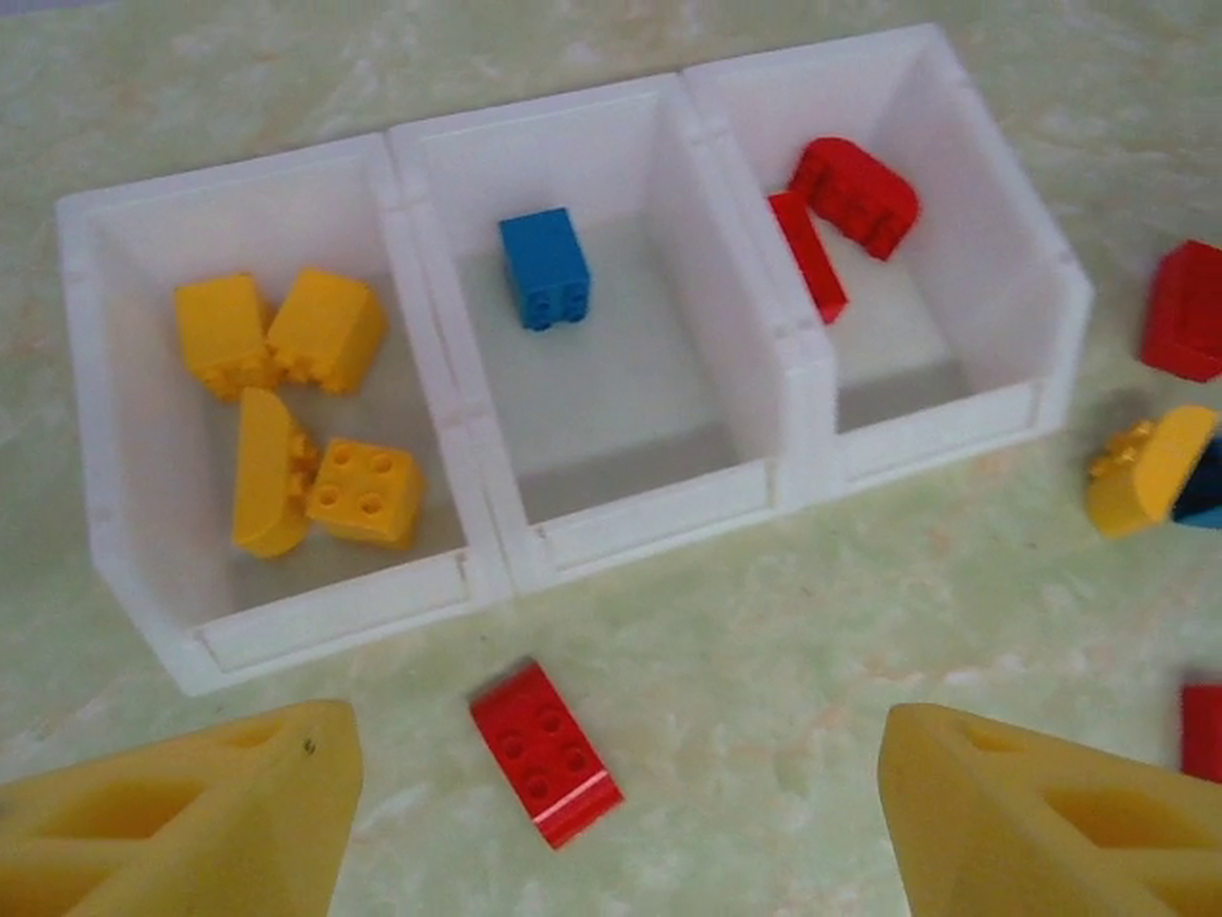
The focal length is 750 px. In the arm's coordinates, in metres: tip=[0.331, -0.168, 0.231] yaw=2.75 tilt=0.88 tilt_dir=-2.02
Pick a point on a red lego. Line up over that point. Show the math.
Red lego: at (548, 763)
Going straight down, the gripper lands at: (581, 729)
Gap right in the image ≈ -0.012 m
Gap up in the image ≈ -0.011 m
Image right, in the arm's axes = (cos(yaw), sin(yaw)) = (cos(2.75), sin(2.75)) = (-0.924, 0.382)
Image up, in the arm's axes = (-sin(yaw), cos(yaw)) = (-0.382, -0.924)
Move = gap right × image right + gap up × image up = -0.012 × (-0.924, 0.382) + (-0.011) × (-0.382, -0.924) = (0.015, 0.006) m
Target = tip + move = (0.331, -0.168) + (0.015, 0.006) = (0.346, -0.162) m
Distance to move = √(0.015² + 0.006²) = 0.016 m
Already lined up (within 0.02 m)? 0.016 < 0.02, so yes
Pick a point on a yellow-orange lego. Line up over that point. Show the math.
Yellow-orange lego: at (329, 329)
Going straight down, the gripper lands at: (581, 729)
Gap right in the image ≈ -0.109 m
Gap up in the image ≈ 0.153 m
Image right, in the arm's axes = (cos(yaw), sin(yaw)) = (cos(2.75), sin(2.75)) = (-0.924, 0.382)
Image up, in the arm's axes = (-sin(yaw), cos(yaw)) = (-0.382, -0.924)
Move = gap right × image right + gap up × image up = -0.109 × (-0.924, 0.382) + 0.153 × (-0.382, -0.924) = (0.042, -0.183) m
Target = tip + move = (0.331, -0.168) + (0.042, -0.183) = (0.373, -0.351) m
Distance to move = √(0.042² + (-0.183)²) = 0.188 m
Already lined up (within 0.02 m)? 0.188 ≥ 0.02, so no
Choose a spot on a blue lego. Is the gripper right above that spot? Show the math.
Blue lego: at (548, 272)
Going straight down, the gripper lands at: (581, 729)
Gap right in the image ≈ -0.020 m
Gap up in the image ≈ 0.184 m
Image right, in the arm's axes = (cos(yaw), sin(yaw)) = (cos(2.75), sin(2.75)) = (-0.924, 0.382)
Image up, in the arm's axes = (-sin(yaw), cos(yaw)) = (-0.382, -0.924)
Move = gap right × image right + gap up × image up = -0.020 × (-0.924, 0.382) + 0.184 × (-0.382, -0.924) = (-0.052, -0.178) m
Target = tip + move = (0.331, -0.168) + (-0.052, -0.178) = (0.279, -0.346) m
Distance to move = √((-0.052)² + (-0.178)²) = 0.185 m
Lined up (within 0.02 m)? 0.185 ≥ 0.02, so no
